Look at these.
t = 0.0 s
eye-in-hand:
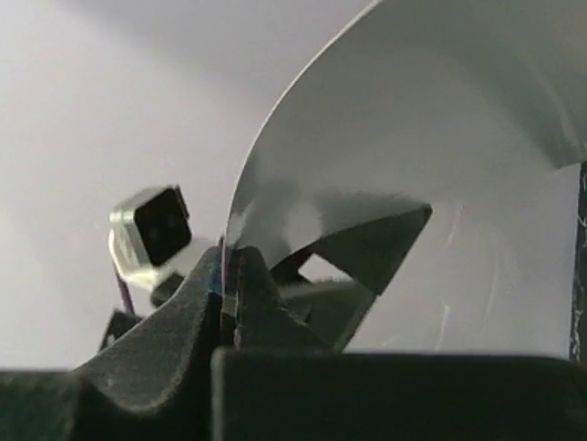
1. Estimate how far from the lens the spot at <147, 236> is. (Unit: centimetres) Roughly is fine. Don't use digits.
Thirty-nine centimetres
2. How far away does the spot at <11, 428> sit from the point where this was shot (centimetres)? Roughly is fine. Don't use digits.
Three centimetres
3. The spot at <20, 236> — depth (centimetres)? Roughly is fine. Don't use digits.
Seventy centimetres
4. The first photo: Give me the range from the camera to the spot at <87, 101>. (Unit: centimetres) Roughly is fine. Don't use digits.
Seventy-one centimetres
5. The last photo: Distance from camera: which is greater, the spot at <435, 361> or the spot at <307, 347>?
The spot at <307, 347>
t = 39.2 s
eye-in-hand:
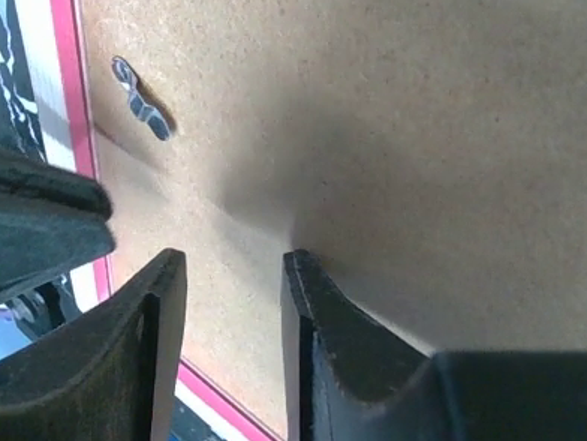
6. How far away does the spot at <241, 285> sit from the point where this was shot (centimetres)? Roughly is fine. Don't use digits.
Eighteen centimetres
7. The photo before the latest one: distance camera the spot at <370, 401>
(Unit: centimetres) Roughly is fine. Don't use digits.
Three centimetres
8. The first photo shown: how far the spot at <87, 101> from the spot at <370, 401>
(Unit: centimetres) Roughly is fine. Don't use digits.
Seventy-three centimetres
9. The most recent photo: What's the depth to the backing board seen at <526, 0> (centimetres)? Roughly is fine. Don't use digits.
Eight centimetres
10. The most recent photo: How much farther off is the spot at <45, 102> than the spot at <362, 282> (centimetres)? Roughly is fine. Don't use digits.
Five centimetres
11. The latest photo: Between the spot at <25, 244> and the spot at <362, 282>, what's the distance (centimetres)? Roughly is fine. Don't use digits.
Seven centimetres
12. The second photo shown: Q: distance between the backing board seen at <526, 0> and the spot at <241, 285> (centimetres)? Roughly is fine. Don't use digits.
Eleven centimetres
